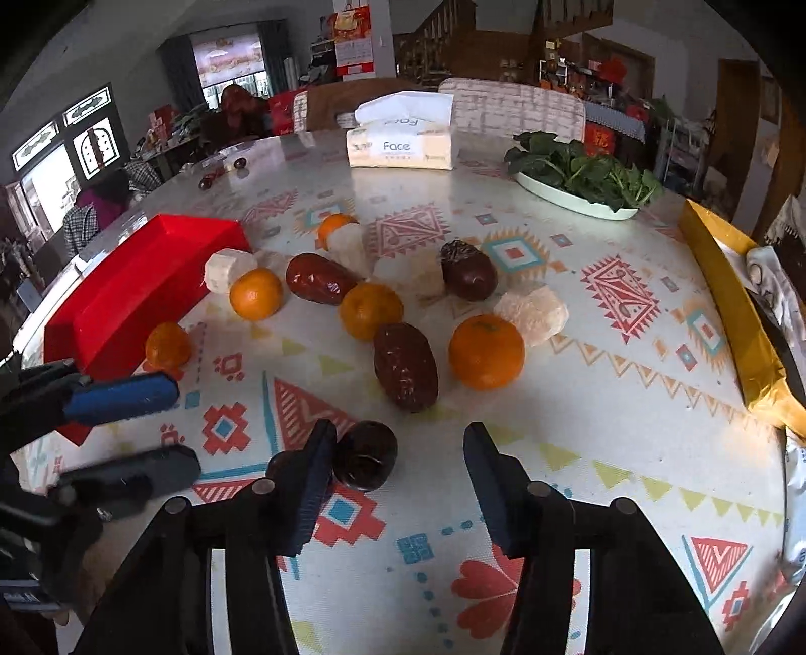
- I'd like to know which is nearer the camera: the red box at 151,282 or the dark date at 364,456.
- The dark date
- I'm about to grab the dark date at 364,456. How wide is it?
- 2.3 cm
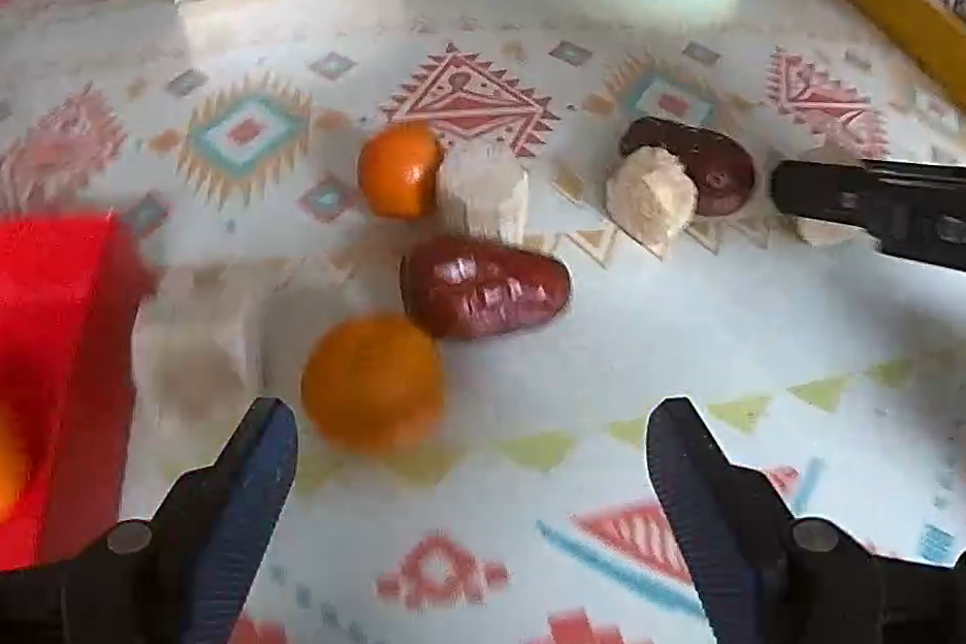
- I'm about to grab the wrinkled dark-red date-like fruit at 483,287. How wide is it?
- 2.7 cm
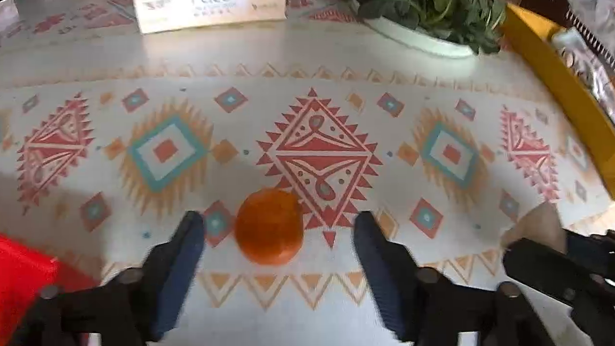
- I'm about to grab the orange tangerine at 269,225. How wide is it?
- 2.9 cm
